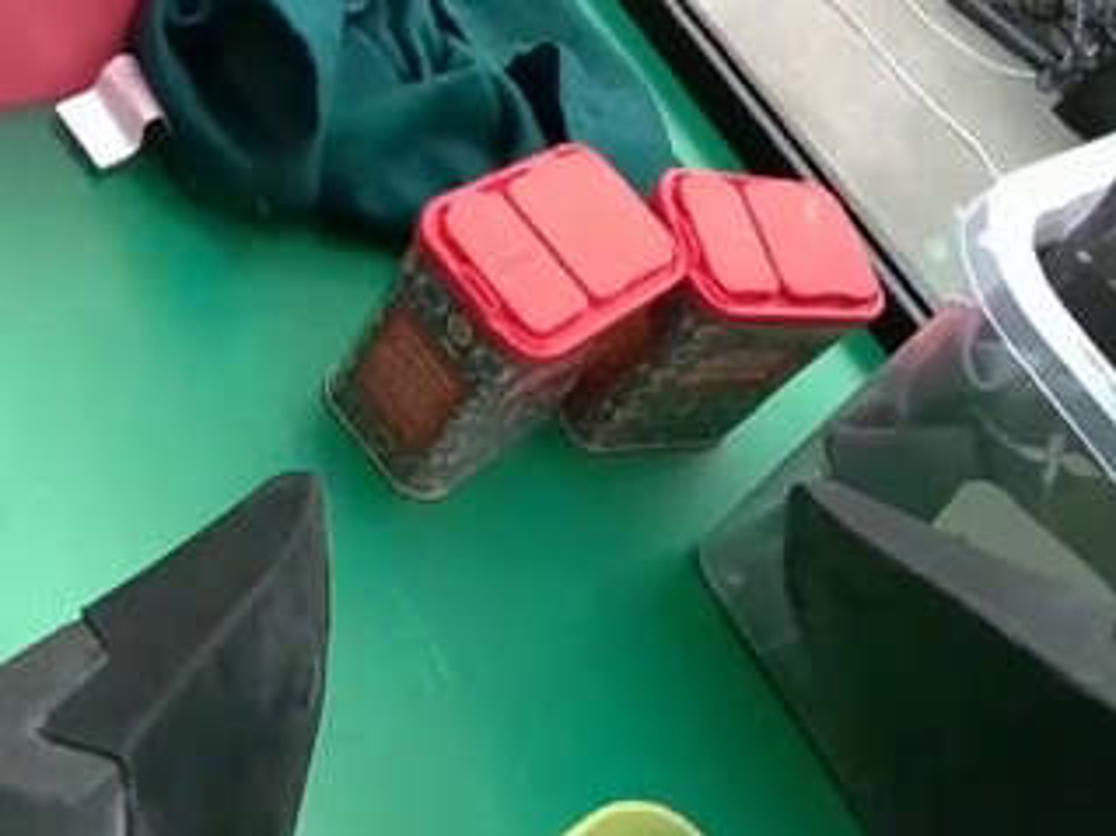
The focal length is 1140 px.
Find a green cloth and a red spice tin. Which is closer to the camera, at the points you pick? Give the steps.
Green cloth: at (372, 54), depth ≈ 35.9 cm
Red spice tin: at (537, 264), depth ≈ 27.1 cm
Compare the depths: 27.1 < 35.9
Closer: red spice tin
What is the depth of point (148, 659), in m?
0.069
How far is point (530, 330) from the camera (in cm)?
25.9
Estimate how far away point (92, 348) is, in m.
0.305
